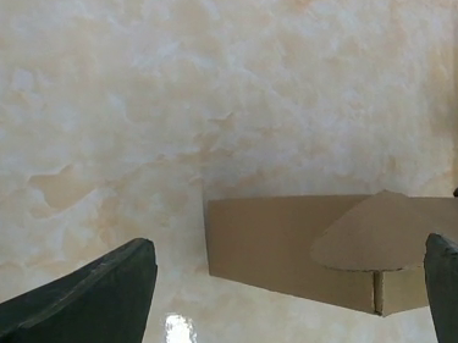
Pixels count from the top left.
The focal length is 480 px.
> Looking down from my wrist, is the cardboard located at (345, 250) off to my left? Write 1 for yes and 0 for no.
0
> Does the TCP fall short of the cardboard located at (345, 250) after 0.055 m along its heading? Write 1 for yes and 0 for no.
0
